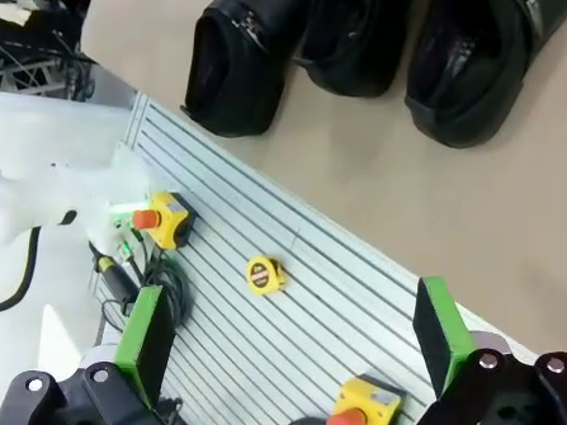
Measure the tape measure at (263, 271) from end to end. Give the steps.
True span ≈ 5.8 cm
Opposite edges: (257, 256), (271, 292)
Span in the image = √((271 − 257)² + (292 − 256)²) = 39 px
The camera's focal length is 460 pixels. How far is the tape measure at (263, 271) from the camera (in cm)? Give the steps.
Depth = focal length × true span / span in the image = 460 × 5.8 / 39 = 68.4 cm
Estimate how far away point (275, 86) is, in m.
0.504
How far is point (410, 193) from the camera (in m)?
0.414
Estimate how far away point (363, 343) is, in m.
0.587
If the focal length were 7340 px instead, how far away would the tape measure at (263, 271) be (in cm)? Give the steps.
Depth = focal length × true span / span in the image = 7340 × 5.8 / 39 = 1091.6 cm
